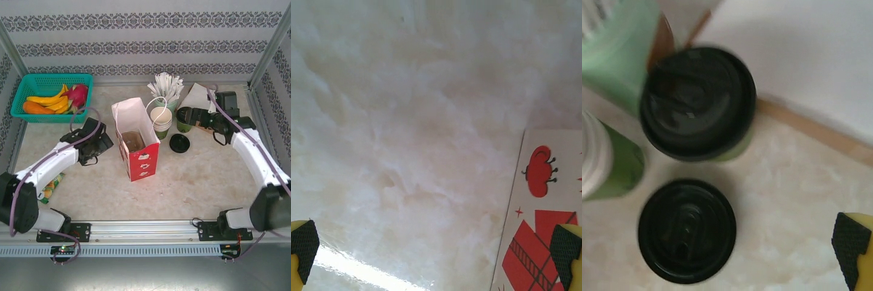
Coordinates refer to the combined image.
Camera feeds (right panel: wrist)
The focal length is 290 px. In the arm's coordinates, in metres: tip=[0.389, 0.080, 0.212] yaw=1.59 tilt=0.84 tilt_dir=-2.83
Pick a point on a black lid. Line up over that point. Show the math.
Black lid: pixel (698, 104)
Going straight down, the gripper lands at: (758, 223)
Gap right in the picture ≈ -0.023 m
Gap up in the picture ≈ 0.077 m
Picture right, in the arm's axes = (cos(yaw), sin(yaw)) = (cos(1.59), sin(1.59)) = (-0.019, 1.000)
Picture up, in the arm's axes = (-sin(yaw), cos(yaw)) = (-1.000, -0.019)
Move = gap right × picture right + gap up × picture up = -0.023 × (-0.019, 1.000) + 0.077 × (-1.000, -0.019) = (-0.077, -0.024) m
Goal = tip + move = (0.389, 0.080) + (-0.077, -0.024) = (0.312, 0.056) m
Distance to move = √((-0.077)² + (-0.024)²) = 0.081 m
Already lined up (within 0.02 m)? 0.081 ≥ 0.02, so no
